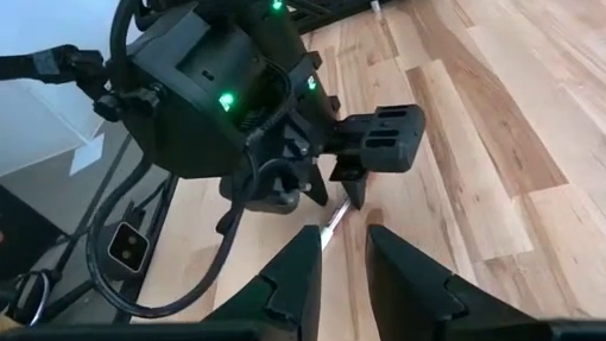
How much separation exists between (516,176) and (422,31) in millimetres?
295

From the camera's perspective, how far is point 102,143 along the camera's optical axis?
9.723ft

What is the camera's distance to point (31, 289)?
5.731 feet

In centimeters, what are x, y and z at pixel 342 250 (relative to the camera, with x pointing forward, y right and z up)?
(33.4, 3.5, -6.9)

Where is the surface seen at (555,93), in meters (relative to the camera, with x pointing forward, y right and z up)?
(0.360, 0.239, 0.073)

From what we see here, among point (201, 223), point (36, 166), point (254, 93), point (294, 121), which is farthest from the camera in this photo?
point (36, 166)

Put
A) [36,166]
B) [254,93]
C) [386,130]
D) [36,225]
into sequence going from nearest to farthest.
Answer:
[254,93] → [386,130] → [36,225] → [36,166]

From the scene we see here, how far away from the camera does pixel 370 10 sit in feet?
2.112

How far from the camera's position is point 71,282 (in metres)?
1.867

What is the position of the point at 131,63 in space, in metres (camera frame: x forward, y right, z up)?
(0.190, -0.084, 0.052)

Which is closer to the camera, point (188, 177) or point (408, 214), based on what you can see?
point (188, 177)

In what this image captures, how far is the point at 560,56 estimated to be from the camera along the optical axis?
0.391 meters

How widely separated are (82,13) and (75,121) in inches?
31.85

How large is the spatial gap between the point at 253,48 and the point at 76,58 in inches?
24.47

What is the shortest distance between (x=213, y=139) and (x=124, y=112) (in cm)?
4.9

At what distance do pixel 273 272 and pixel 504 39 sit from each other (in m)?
0.476

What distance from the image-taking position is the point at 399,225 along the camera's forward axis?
12.91 inches

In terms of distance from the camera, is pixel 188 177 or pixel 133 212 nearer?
pixel 188 177

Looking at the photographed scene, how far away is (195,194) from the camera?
1.569 feet

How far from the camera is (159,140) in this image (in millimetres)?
218

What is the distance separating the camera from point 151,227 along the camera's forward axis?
453mm

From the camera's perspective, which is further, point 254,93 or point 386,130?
point 386,130

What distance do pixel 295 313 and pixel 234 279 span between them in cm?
31.4
